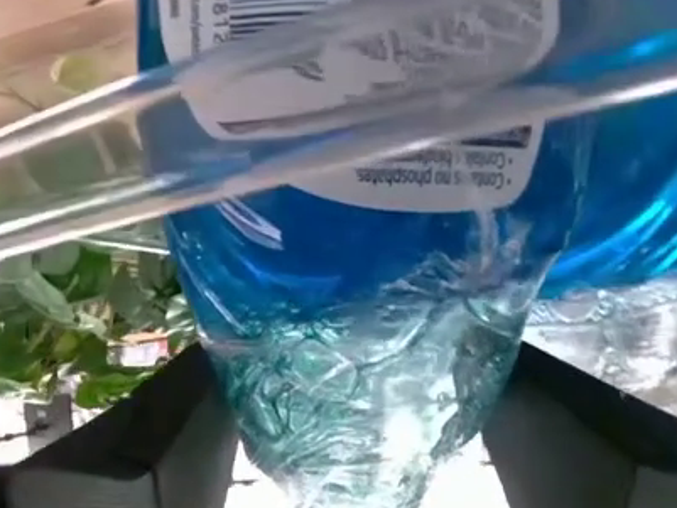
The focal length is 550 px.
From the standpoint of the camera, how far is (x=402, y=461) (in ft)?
0.259

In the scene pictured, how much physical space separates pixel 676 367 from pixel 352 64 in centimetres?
9.5

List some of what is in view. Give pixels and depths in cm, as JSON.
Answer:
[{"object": "white printed label", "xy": [421, 183], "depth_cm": 7.0}]

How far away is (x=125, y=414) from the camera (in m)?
0.068

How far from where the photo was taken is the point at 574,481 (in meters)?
0.071

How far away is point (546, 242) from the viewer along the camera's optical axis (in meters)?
0.074

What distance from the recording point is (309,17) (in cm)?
6.7

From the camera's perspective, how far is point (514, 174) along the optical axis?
71 mm

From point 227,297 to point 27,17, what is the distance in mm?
159

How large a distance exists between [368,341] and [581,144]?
39mm

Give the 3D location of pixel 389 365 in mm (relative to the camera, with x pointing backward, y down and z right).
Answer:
(-73, 15, 7)

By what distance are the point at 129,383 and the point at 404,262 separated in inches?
9.93

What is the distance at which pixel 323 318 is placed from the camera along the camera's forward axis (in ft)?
0.236

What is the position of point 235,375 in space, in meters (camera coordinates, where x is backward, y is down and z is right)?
(-0.076, 0.017, -0.014)

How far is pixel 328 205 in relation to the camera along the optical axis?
0.227ft
